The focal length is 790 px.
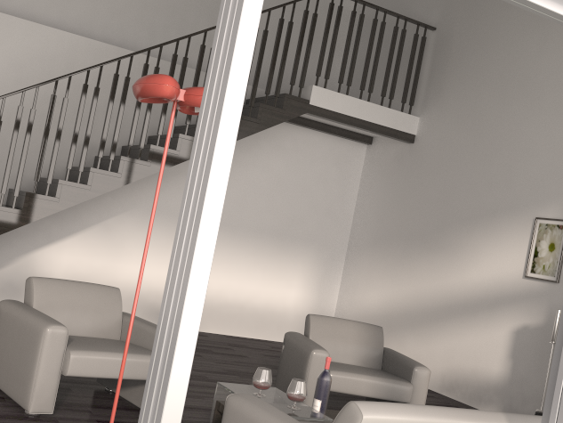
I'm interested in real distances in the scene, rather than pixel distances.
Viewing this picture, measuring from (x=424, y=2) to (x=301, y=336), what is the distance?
534 centimetres

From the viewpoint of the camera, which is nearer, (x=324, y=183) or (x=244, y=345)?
(x=244, y=345)

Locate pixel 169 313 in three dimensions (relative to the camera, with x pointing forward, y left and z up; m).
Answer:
(2.07, 0.30, -0.27)

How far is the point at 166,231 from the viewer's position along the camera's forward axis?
9081 millimetres

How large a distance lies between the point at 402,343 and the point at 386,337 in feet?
1.01

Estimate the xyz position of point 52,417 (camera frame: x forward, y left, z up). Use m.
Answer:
(4.48, 1.31, -1.18)

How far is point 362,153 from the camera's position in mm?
10278

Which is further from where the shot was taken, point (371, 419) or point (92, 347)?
point (92, 347)

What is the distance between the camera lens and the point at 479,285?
316 inches

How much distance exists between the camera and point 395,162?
31.8 ft

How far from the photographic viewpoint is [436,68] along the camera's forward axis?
9332 millimetres

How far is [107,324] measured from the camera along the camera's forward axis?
206 inches

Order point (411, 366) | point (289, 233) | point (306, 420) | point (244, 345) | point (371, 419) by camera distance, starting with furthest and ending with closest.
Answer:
point (289, 233)
point (244, 345)
point (411, 366)
point (306, 420)
point (371, 419)

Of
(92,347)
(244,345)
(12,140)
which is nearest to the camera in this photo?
(92,347)

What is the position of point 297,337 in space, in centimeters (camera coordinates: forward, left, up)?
(607, -12, -97)

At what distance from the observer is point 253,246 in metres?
9.61

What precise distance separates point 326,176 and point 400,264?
62.0 inches

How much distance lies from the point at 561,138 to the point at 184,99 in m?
5.24

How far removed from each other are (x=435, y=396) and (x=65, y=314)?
14.2 ft

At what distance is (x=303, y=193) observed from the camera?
990 centimetres

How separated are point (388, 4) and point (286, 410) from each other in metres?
7.45

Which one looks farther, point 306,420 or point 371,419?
point 306,420

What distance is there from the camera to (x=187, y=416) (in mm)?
5133
